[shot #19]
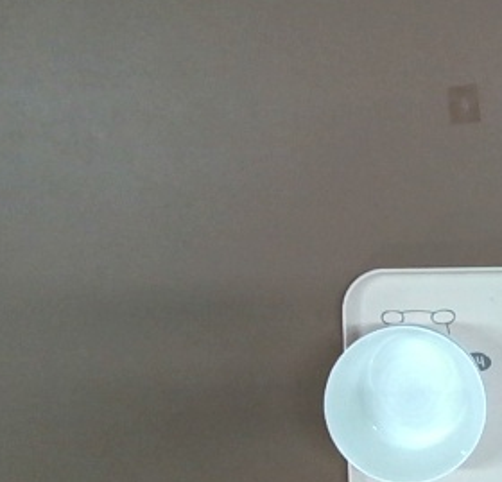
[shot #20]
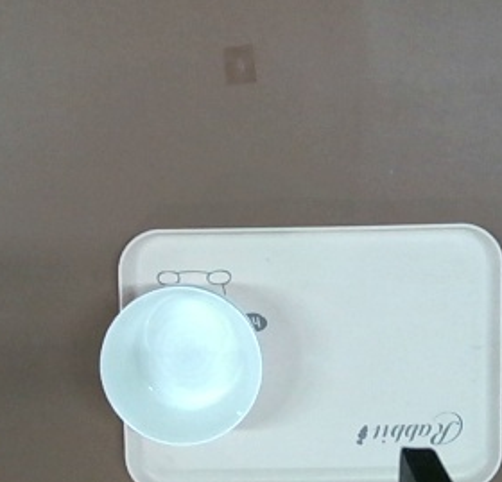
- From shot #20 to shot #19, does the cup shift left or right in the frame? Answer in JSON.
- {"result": "right"}
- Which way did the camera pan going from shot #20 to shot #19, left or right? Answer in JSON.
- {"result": "left"}
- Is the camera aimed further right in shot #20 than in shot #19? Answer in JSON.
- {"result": "yes"}
